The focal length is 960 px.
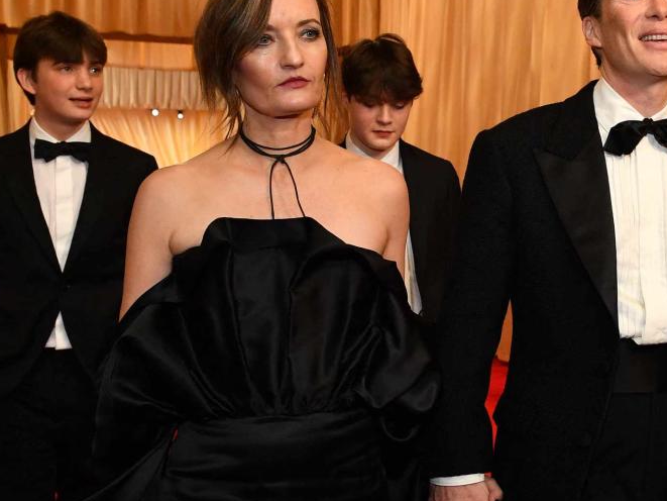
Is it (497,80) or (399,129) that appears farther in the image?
(497,80)

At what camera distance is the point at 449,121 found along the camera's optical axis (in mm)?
9074

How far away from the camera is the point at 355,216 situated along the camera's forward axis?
190 cm

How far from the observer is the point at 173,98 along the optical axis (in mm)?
9869

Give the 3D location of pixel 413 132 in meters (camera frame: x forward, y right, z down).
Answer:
(10.00, 0.84, -1.23)

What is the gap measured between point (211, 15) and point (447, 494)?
105cm

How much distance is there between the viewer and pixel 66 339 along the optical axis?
116 inches

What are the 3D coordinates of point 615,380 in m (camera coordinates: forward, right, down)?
(1.77, 0.52, 0.24)

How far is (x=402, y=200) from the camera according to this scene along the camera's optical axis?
6.58ft

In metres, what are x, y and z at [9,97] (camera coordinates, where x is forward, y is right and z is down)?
(8.72, -2.91, -1.38)

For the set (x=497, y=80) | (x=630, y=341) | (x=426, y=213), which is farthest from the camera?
(x=497, y=80)

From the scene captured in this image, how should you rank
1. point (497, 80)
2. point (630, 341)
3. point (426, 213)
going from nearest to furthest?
point (630, 341) → point (426, 213) → point (497, 80)

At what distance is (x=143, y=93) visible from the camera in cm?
976

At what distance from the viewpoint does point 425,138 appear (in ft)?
31.5

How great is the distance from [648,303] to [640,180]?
257 millimetres

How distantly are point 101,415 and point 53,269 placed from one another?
1260mm

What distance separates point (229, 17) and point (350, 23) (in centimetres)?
859

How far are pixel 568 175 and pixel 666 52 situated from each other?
310 millimetres

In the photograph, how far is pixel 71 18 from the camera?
10.6 feet

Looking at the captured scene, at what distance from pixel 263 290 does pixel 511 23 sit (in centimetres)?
669

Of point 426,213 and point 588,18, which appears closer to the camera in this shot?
point 588,18

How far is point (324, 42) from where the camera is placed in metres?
1.91
